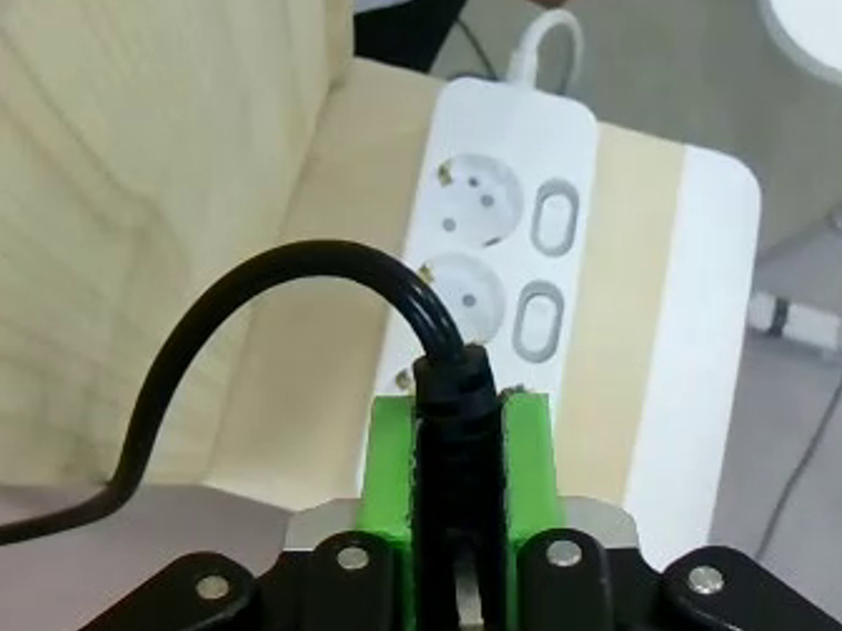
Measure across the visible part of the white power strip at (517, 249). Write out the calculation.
Actual span ≈ 6.6 cm
Opposite edges: (408, 233), (579, 259)
Span in the image = sqrt((579 - 408)^2 + (259 - 233)^2) = 173 px
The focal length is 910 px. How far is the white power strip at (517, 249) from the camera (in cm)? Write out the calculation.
Depth = focal length * actual span / span in the image = 910 * 6.6 / 173 = 34.7 cm
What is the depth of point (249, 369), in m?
0.362
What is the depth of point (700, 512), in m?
0.355
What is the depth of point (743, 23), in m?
1.541
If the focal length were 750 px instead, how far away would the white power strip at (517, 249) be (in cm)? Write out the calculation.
Depth = focal length * actual span / span in the image = 750 * 6.6 / 173 = 28.6 cm
